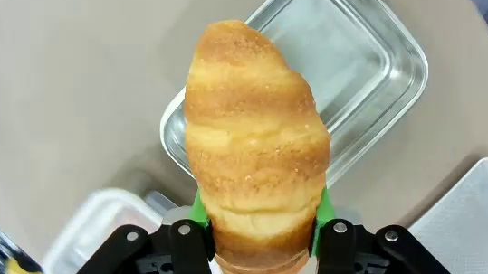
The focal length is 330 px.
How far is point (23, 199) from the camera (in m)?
0.31
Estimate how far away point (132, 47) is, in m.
0.27
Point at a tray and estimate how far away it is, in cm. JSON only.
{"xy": [337, 33], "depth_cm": 26.3}
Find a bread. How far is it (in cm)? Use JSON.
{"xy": [258, 137], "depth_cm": 10.3}
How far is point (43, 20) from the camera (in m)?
0.26
